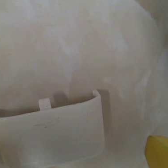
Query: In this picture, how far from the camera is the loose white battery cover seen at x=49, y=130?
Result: Maybe 8.3 cm.
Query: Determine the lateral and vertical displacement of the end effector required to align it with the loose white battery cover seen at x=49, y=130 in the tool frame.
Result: Correction is 0.8 cm left and 1.4 cm up.
